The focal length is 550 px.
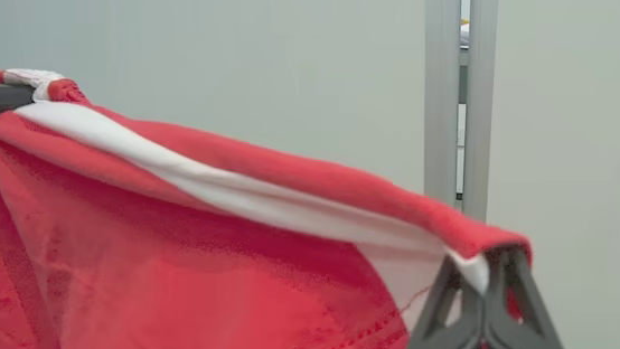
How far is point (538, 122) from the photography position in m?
0.539

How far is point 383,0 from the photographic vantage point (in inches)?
22.61

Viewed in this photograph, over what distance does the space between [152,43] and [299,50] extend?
0.641 ft

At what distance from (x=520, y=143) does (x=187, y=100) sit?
40.7cm

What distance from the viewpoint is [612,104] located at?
499 mm

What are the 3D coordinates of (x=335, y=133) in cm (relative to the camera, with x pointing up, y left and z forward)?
(4.6, -3.0, 64.8)

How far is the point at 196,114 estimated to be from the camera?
731 millimetres

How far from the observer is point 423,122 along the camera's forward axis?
0.592 m

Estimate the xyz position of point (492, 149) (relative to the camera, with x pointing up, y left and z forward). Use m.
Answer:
(0.028, -0.193, 0.570)

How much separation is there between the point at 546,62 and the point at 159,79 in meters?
0.466

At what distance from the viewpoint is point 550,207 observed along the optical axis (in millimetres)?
551

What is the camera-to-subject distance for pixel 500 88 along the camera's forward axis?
55.0 cm

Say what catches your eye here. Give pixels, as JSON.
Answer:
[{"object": "garment", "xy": [196, 311]}]

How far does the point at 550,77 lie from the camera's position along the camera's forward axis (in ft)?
1.723

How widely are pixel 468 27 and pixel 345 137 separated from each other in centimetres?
18.8
